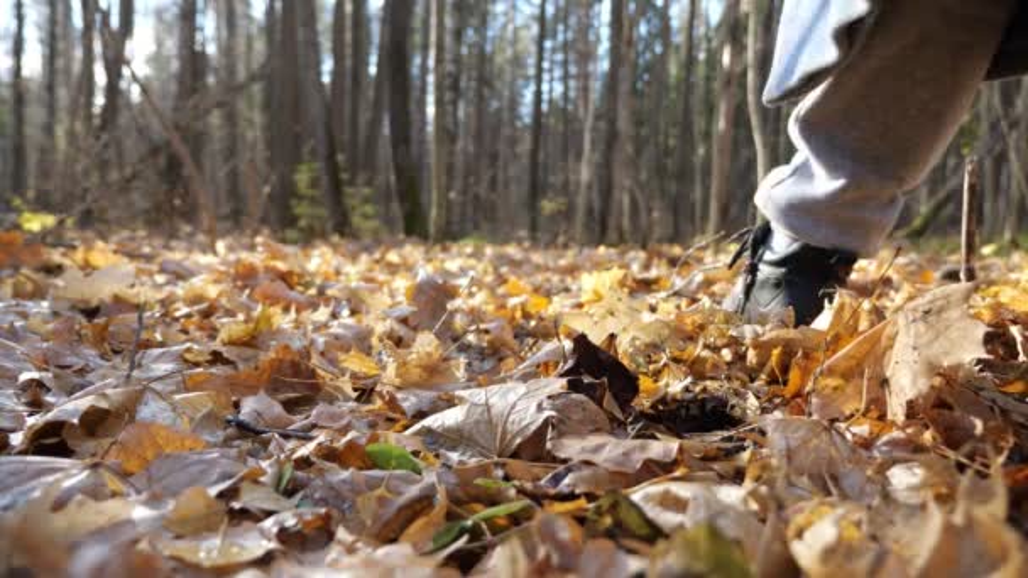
Seen from the camera, the twig on ground seen at (969, 220) lies at a depth of 5ft.
The segment joining the black boot seen at (785, 278) and the twig on ground seen at (969, 220) has a length of 1ft.
